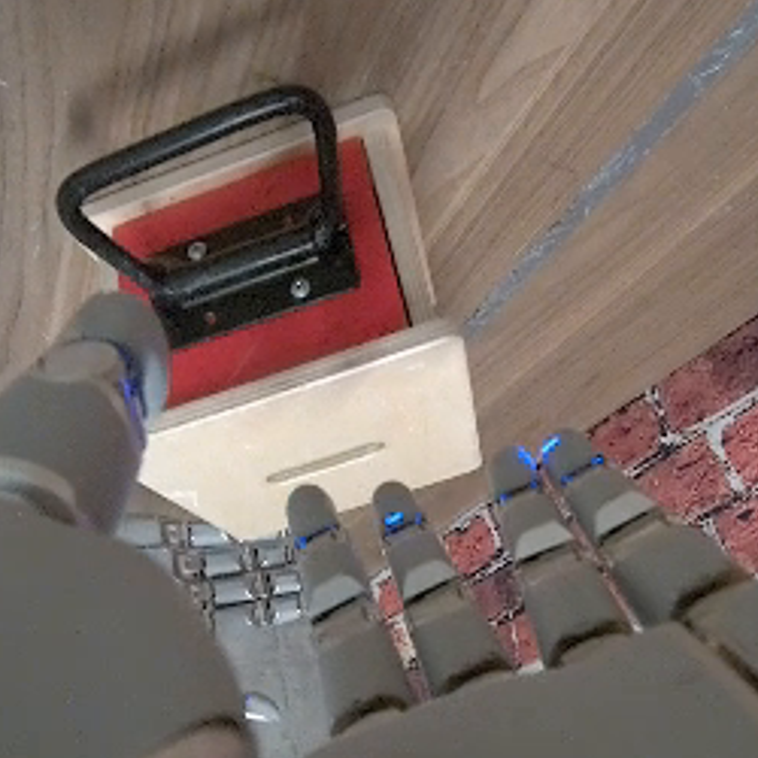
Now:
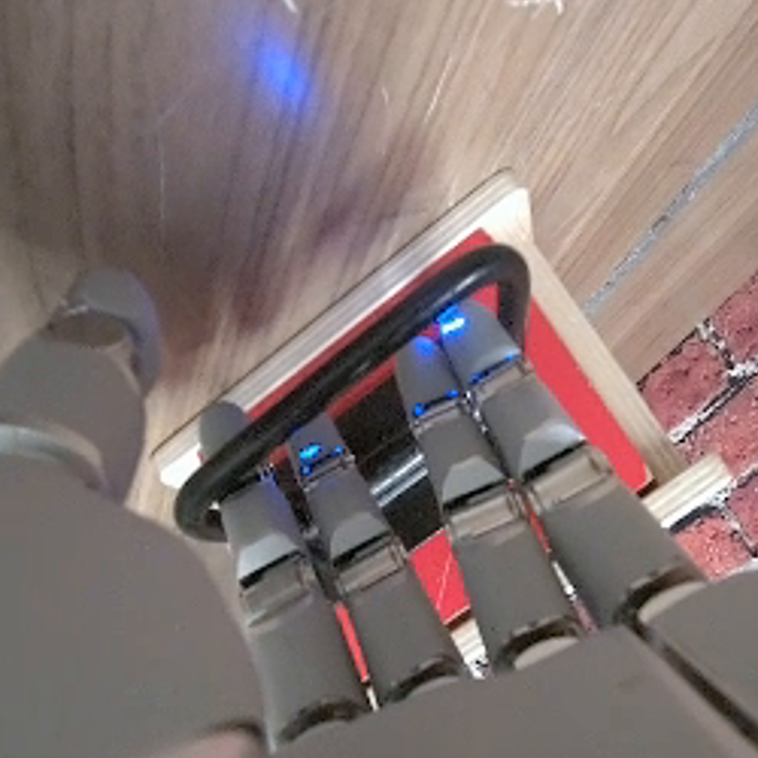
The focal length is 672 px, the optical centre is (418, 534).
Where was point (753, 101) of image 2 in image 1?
[627, 134]
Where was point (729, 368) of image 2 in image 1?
[661, 435]
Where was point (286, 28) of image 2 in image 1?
out of view
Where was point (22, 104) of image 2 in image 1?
out of view
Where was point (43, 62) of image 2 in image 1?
out of view
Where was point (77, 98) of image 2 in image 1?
out of view
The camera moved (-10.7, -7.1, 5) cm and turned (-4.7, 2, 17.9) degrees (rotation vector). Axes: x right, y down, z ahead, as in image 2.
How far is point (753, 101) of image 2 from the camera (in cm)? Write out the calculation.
In image 1: (627, 134)
Lens distortion: small, but non-square pixels can throw off triangulation
Estimated depth ~ 27.0 cm
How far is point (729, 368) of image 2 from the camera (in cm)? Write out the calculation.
In image 1: (661, 435)
Lens distortion: small, but non-square pixels can throw off triangulation
Estimated depth ~ 59.8 cm
